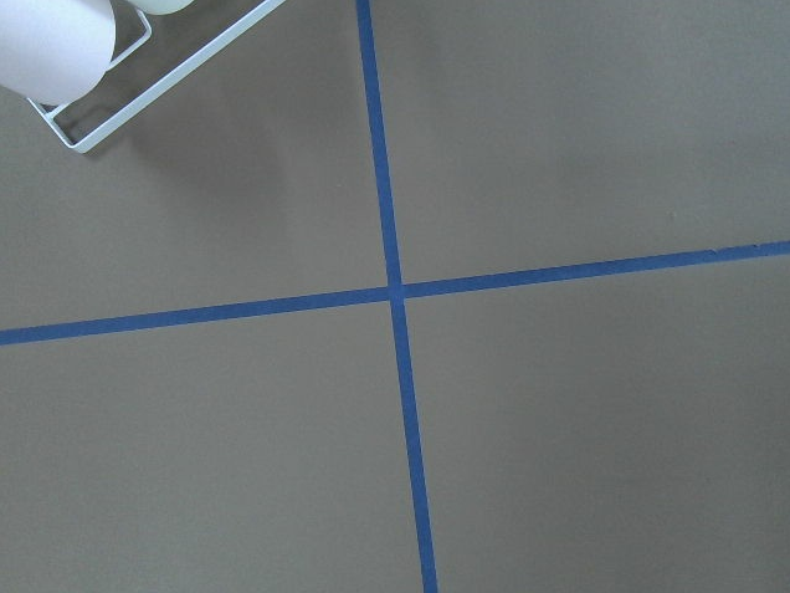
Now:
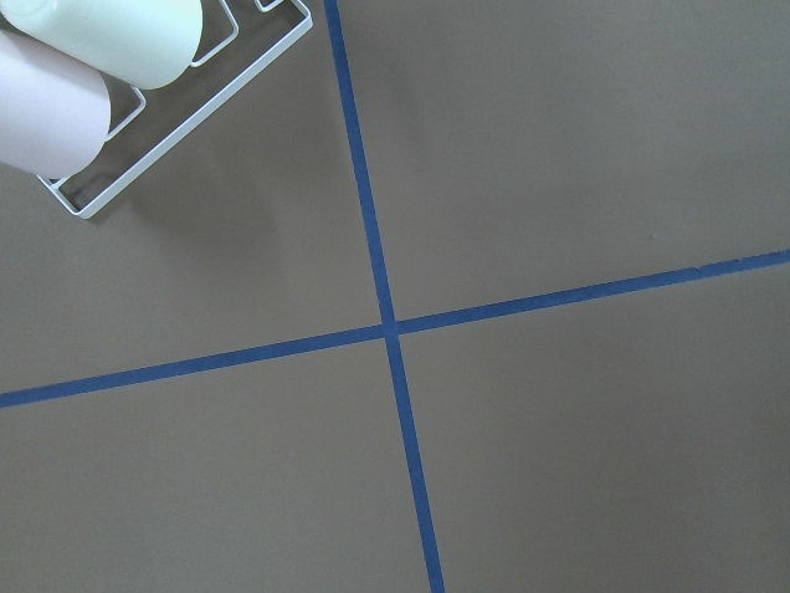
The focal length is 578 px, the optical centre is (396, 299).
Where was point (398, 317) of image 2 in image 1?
[405, 280]
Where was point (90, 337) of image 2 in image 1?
[81, 279]
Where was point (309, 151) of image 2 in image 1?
[323, 97]
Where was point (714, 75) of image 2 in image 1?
[752, 50]
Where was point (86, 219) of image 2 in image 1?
[81, 153]
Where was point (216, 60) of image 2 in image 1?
out of view
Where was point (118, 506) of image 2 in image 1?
[105, 455]
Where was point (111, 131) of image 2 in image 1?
[113, 59]
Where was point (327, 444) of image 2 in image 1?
[323, 405]
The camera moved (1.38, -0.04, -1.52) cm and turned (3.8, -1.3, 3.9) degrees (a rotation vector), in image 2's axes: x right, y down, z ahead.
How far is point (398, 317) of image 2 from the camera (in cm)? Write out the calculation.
Match in image 1: (405, 280)
Lens distortion: small
With the camera's turn undone = (405, 280) rotated by (-3.8, 1.3, -3.9) degrees = (418, 317)
Disparity in x = 418 - 398 = 20 px
Pixels from centre = 418 - 396 = 22 px
Depth = (focal length * move right - pixels from centre * move ahead) / disparity = (578 * 1.38 - 22 * (-1.52)) / 20 = (797.64 - (-33.44)) / 20 = 831.08 / 20 = 41.6 cm
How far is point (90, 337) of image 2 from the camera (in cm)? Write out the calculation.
Match in image 1: (81, 279)
Lens distortion: small
With the camera's turn undone = (81, 279) rotated by (-3.8, 1.3, -3.9) degrees = (98, 338)
Disparity in x = 98 - 90 = 8 px, too small to triangulate
Depth ~ 41.0 cm
